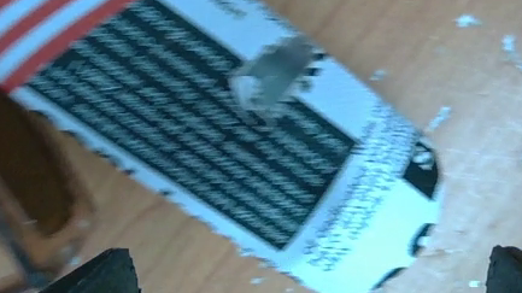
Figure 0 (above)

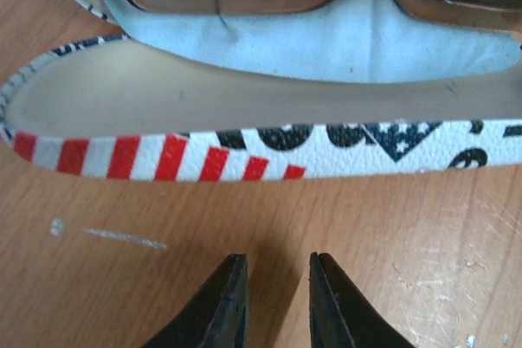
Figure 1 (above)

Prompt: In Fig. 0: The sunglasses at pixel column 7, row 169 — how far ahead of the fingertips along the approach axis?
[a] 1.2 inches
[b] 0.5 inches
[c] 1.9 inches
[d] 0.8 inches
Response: a

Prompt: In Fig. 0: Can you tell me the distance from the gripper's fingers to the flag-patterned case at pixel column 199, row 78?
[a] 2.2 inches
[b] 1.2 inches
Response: a

